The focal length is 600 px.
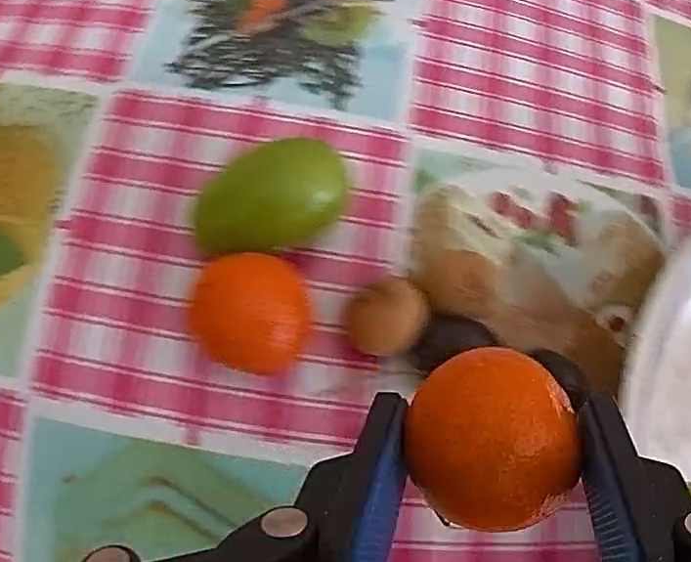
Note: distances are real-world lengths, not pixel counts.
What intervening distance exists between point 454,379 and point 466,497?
0.85 inches

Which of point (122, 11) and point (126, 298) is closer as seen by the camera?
point (126, 298)

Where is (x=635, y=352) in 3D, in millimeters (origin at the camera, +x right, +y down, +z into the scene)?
(96, 25, 183)

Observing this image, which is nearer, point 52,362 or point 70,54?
point 52,362

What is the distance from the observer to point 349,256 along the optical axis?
21.8 cm

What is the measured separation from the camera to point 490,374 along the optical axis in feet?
0.347

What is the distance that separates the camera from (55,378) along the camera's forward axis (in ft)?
0.627

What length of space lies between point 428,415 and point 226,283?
0.089 m

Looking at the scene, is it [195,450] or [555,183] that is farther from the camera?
[555,183]

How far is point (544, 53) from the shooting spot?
0.262 meters

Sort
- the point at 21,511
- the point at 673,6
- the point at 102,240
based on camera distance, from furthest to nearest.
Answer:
the point at 673,6
the point at 102,240
the point at 21,511

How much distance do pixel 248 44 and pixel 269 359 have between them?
0.464ft

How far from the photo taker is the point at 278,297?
17.6cm

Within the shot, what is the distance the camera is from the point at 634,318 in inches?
8.79

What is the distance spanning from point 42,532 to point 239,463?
0.076 metres

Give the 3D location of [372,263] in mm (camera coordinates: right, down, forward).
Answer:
(10, -6, 218)

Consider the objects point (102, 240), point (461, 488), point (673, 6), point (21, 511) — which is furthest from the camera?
point (673, 6)

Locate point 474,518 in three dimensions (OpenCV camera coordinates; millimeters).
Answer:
(23, 45, 105)

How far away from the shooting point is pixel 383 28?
0.254m

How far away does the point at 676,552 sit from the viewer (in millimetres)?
64

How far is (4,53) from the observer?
22.8 cm

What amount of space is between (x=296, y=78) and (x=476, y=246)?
0.102 m

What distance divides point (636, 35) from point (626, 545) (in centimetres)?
29.2
